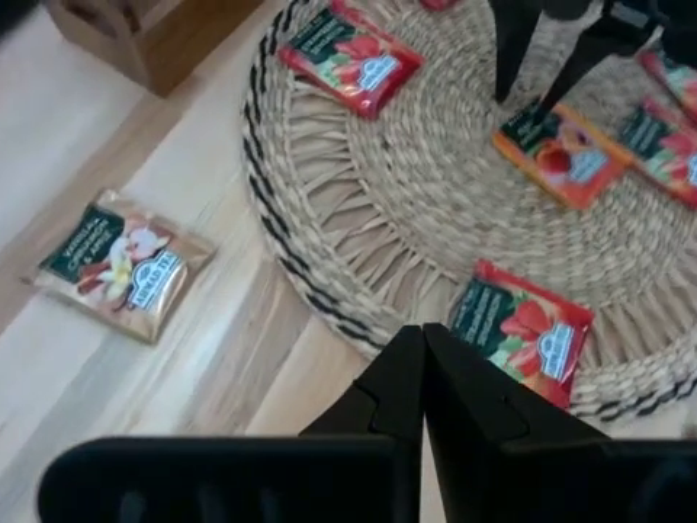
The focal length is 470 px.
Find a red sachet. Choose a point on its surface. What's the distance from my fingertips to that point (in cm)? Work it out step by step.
Where the fingertips would meet: pixel (425, 349), depth ≈ 11.0 cm
Red sachet: pixel (352, 58), depth ≈ 30.8 cm
Forward = object depth - fingertip depth = 30.8 - 11.0 = 19.8 cm
Right of the fingertips ≈ -3.0 cm
Down from the fingertips ≈ -15.6 cm
Total distance = sqrt(forward^2 + right^2 + down^2) = sqrt(19.8^2 + (-3.0)^2 + (-15.6)^2) = 25.4 cm
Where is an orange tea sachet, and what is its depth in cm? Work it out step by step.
Pixel: (568, 157)
Edge pixels: (515, 116), (606, 186)
Size in the image = sqrt((606 - 515)^2 + (186 - 116)^2) = 115 px
True size ≈ 7.5 cm
Depth = focal length * true size / size in the image = 470 * 7.5 / 115 = 30.7 cm
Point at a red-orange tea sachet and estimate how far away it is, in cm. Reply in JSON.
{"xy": [684, 157], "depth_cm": 31.9}
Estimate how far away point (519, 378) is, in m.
0.255
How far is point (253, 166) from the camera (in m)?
0.282
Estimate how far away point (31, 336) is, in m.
0.239
